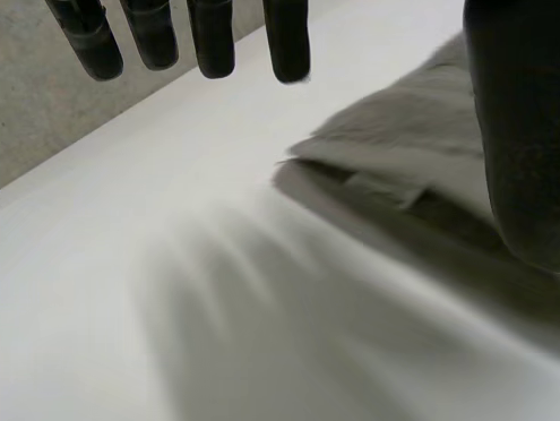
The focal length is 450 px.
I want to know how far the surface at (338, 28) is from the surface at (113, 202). 32 cm
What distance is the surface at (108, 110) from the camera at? 64 cm
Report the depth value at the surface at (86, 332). 27 cm
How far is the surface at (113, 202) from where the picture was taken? 39 cm
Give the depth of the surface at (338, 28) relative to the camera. 51 cm
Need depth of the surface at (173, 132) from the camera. 47 cm
